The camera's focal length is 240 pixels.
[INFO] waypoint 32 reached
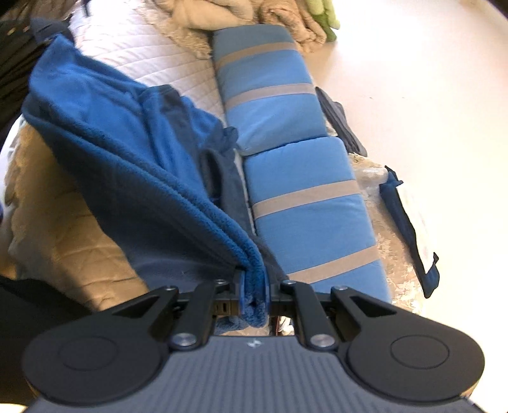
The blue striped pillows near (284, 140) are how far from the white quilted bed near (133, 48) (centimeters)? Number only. 54
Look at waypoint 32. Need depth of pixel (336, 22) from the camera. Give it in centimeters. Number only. 83
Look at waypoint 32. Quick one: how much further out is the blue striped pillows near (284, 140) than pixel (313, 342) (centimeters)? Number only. 69
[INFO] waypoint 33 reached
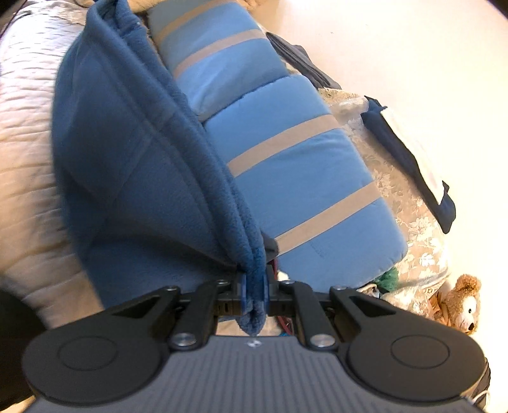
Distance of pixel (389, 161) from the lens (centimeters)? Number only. 58
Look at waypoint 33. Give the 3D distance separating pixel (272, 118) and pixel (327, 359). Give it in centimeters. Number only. 60
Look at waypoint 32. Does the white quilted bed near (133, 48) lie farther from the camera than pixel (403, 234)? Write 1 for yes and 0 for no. 0
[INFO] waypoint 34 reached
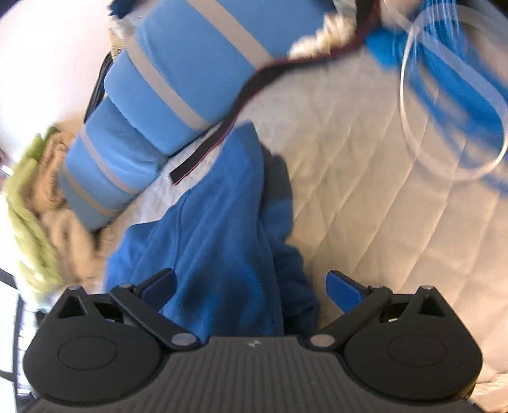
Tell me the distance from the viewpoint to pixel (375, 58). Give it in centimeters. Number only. 25
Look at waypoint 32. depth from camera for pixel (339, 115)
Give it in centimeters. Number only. 82
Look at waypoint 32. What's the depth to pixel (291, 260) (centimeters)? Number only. 65
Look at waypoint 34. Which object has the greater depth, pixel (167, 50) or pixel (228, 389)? pixel (167, 50)
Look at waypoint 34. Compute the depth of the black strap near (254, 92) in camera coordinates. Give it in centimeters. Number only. 42
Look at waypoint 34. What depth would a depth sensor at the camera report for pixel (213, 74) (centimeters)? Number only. 43
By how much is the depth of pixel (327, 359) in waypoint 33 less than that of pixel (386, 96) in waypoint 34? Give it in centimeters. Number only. 18
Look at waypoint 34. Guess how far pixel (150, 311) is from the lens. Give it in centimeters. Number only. 7
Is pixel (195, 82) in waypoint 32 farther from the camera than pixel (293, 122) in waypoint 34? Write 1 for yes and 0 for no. 1
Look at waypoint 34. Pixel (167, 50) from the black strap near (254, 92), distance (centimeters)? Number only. 23
